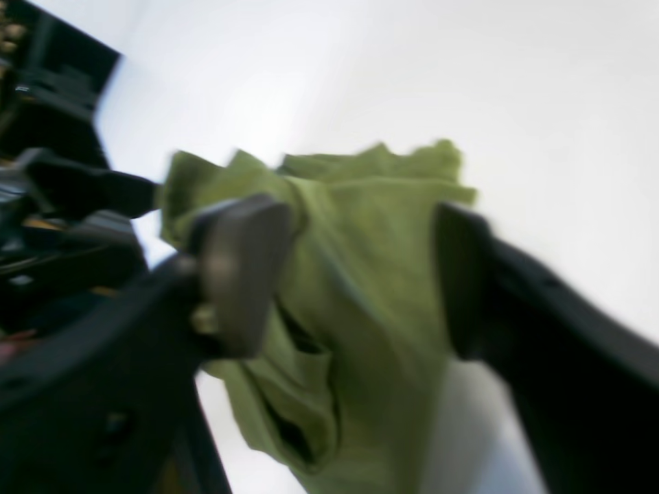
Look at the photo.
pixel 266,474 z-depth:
11.0 in
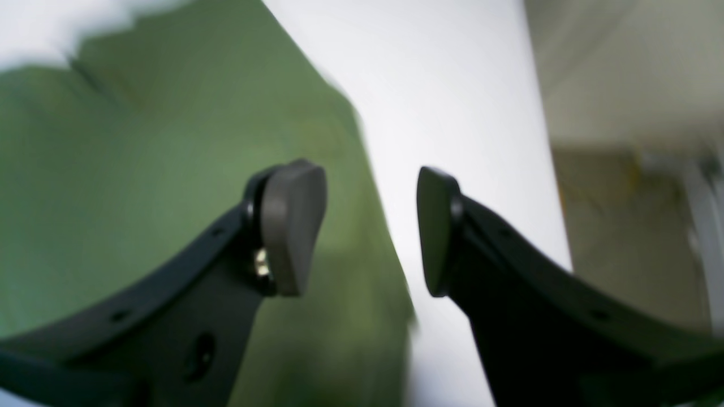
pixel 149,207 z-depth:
10.1 in
